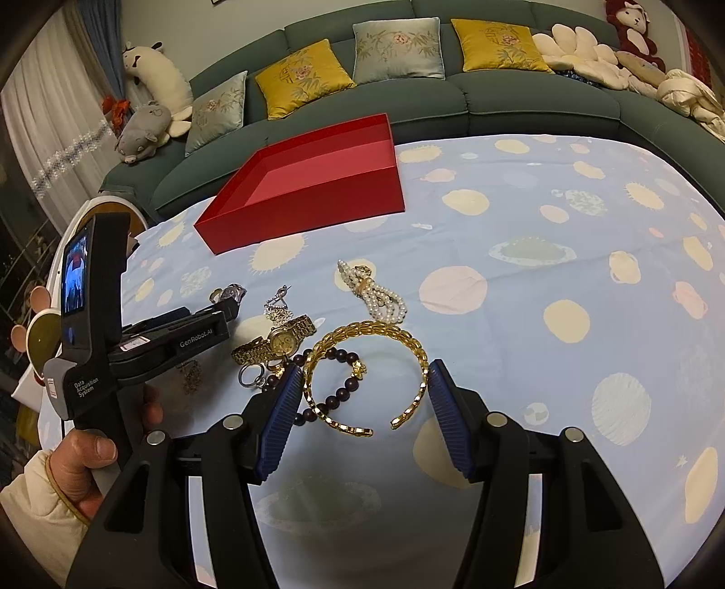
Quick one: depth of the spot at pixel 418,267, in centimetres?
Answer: 21.1
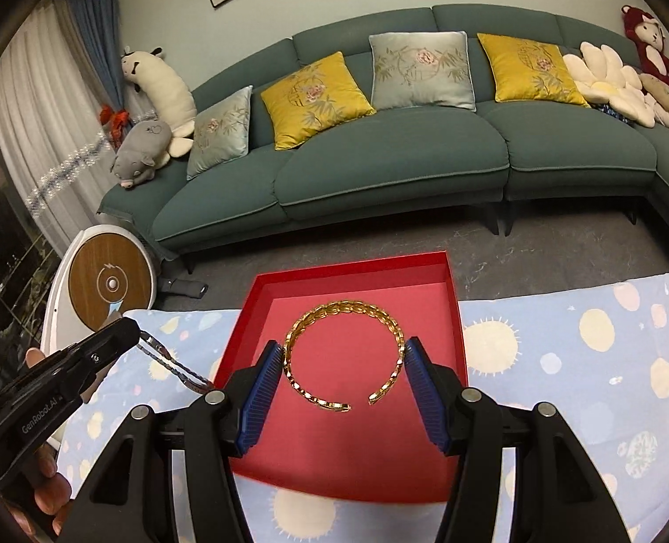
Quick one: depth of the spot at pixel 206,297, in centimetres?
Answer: 113.0
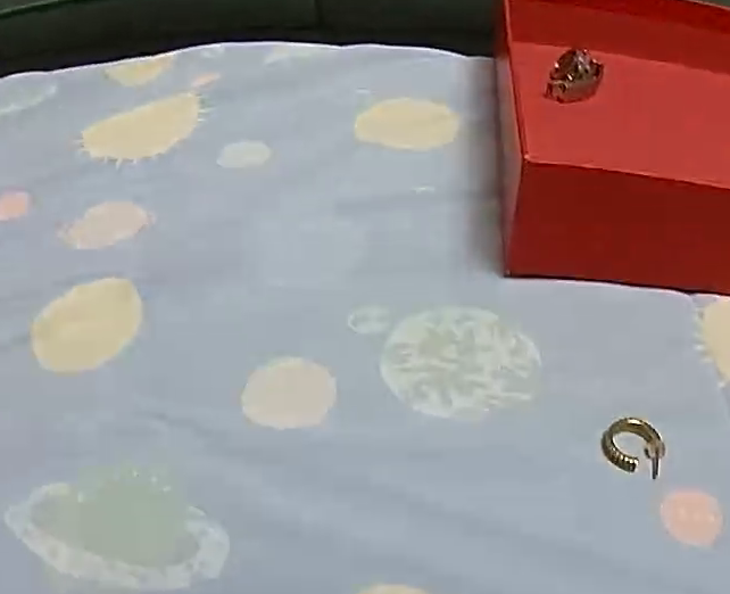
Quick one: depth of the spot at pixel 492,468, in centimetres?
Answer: 19.4
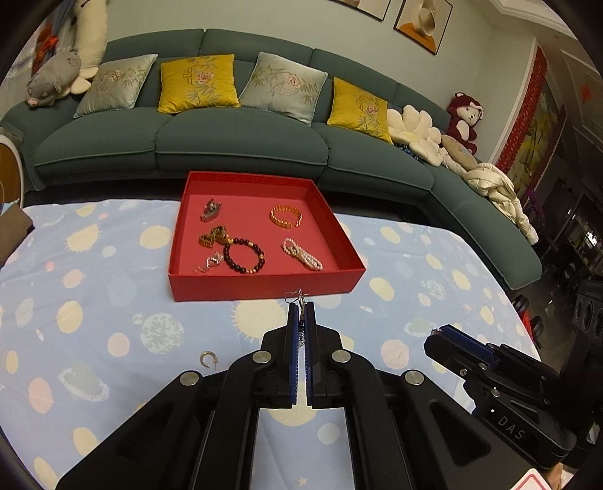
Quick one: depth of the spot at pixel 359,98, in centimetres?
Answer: 115.9
